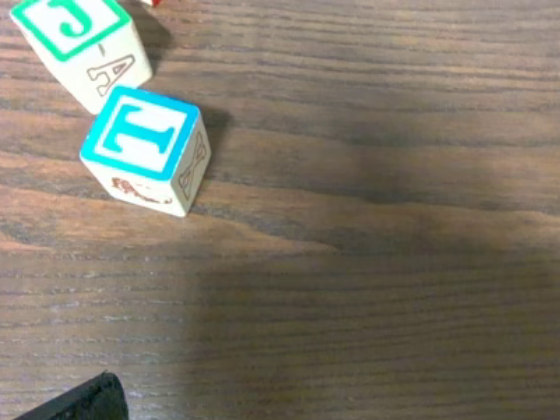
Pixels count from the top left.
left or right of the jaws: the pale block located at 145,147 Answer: Aligning the TCP with the pale block located at 145,147 requires a shift to the left.
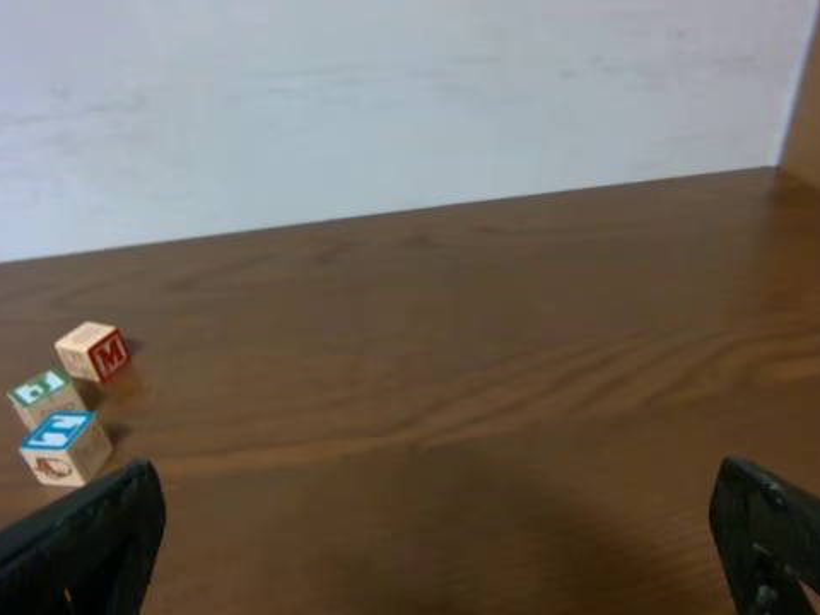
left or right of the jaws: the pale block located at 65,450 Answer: Aligning the TCP with the pale block located at 65,450 requires a shift to the left.
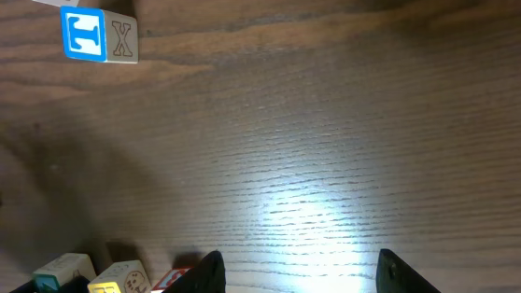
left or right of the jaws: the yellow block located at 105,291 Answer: Aligning the TCP with the yellow block located at 105,291 requires a shift to the left.
